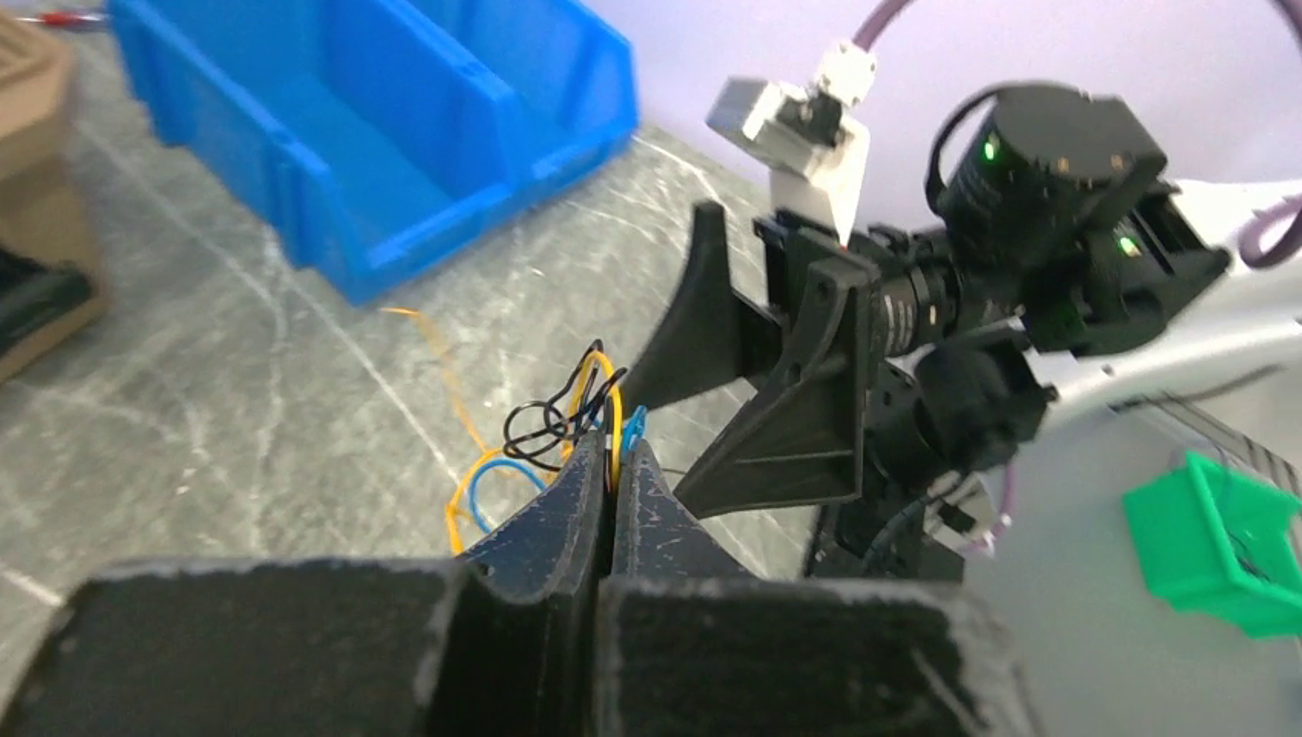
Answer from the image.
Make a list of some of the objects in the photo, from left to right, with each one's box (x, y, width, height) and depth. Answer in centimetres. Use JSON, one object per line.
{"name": "blue plastic bin", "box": [109, 0, 530, 304], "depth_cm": 54.2}
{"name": "green plastic bin", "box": [1124, 451, 178, 186], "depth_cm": 55.0}

